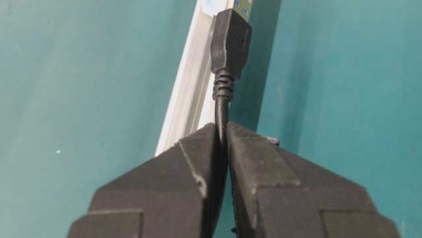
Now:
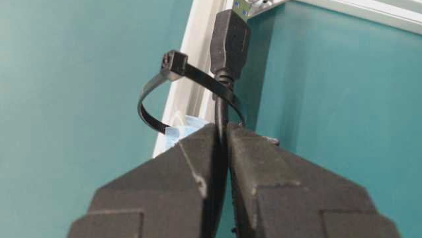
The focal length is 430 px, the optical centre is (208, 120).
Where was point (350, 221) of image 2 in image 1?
on the gripper
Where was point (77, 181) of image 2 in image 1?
[126, 42]
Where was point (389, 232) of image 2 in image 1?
on the gripper
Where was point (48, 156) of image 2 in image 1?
[101, 21]
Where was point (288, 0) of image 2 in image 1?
out of view
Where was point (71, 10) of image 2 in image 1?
out of view
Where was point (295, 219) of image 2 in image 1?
on the gripper
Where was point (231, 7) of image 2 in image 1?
moved
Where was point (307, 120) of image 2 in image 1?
[324, 5]
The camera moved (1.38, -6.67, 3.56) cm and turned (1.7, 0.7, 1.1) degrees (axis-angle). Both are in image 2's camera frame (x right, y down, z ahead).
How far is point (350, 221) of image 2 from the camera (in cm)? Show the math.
In image 1: it moves with the camera, so can't triangulate
Estimated depth: about 8.0 cm
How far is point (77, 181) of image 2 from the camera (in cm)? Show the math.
In image 1: (126, 42)
Lens distortion: small
Corrected for the turn = (126, 42) rotated by (-1.7, -0.7, -1.1) degrees = (120, 57)
Disparity in y = 57 - 181 = -124 px
Pixels from centre = 57 - 120 = -63 px
Depth = (focal length * move down - pixels from centre * move ahead) / disparity = (430 * (-6.67) - (-63) * 3.56) / (-124) = (-2868.1 - (-224.28)) / (-124) = -2643.82 / (-124) = 21.3 cm
